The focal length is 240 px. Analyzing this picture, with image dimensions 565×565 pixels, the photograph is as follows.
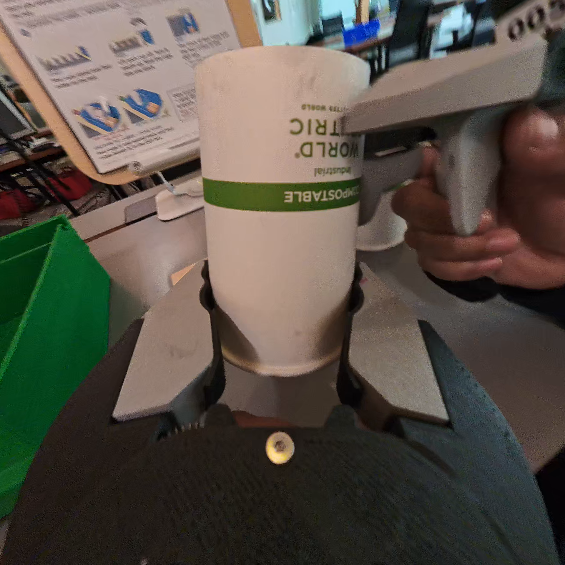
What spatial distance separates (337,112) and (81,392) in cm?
10.7

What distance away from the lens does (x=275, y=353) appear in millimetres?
101

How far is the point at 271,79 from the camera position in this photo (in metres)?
0.065

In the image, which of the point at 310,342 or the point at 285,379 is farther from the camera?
the point at 285,379

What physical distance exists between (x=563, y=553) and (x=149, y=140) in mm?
570

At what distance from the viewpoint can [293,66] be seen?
0.064 meters

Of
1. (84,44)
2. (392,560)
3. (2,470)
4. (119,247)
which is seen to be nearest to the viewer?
(392,560)

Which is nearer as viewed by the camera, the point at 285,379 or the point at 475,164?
the point at 475,164

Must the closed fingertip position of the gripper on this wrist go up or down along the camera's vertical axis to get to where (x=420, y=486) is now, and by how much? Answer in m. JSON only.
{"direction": "down", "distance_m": 0.053}

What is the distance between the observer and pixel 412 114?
0.222 ft

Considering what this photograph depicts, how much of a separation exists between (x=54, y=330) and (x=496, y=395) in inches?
13.60

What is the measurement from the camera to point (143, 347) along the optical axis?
7.7 centimetres

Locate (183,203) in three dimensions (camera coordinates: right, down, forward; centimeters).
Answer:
(-20.9, -16.8, 50.3)

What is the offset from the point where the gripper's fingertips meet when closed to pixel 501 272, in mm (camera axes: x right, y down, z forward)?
(146, 8, 5)

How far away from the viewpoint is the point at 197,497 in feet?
0.141

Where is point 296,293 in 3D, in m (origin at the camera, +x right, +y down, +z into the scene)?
(0.005, 0.004, 0.090)

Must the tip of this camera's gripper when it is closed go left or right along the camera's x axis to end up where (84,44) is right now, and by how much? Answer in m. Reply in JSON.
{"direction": "left", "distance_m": 0.262}

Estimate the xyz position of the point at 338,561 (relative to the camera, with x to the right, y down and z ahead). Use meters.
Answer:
(0.009, 0.043, 0.037)

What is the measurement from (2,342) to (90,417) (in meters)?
0.411

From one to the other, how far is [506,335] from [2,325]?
1.967 feet

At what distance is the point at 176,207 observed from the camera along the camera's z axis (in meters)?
0.497

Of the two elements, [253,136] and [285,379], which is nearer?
[253,136]

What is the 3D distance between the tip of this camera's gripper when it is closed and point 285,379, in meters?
0.113

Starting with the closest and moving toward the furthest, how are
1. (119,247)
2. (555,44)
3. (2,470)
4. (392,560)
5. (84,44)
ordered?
1. (392,560)
2. (555,44)
3. (2,470)
4. (84,44)
5. (119,247)

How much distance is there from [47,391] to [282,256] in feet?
0.657

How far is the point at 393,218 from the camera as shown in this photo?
0.897 ft

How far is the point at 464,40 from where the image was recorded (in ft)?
8.801
